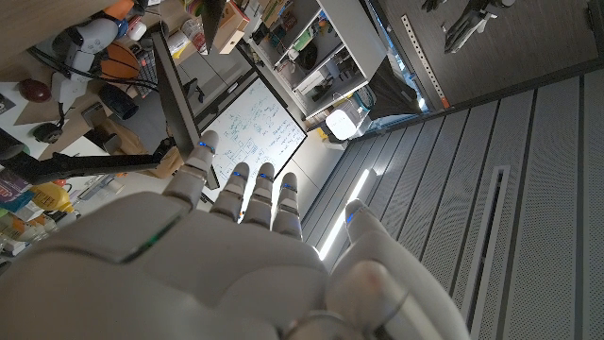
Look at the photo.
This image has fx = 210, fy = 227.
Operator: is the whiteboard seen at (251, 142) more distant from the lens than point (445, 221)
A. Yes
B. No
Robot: A. Yes
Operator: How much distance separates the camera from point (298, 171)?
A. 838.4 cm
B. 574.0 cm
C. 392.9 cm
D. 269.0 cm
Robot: D. 269.0 cm
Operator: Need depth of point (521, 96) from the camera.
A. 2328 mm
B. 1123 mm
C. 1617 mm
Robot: C. 1617 mm
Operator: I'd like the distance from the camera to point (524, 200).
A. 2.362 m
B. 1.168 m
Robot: B. 1.168 m
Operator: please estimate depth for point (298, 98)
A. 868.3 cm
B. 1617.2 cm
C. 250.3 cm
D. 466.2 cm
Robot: C. 250.3 cm
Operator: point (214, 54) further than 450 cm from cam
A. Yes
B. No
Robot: B. No
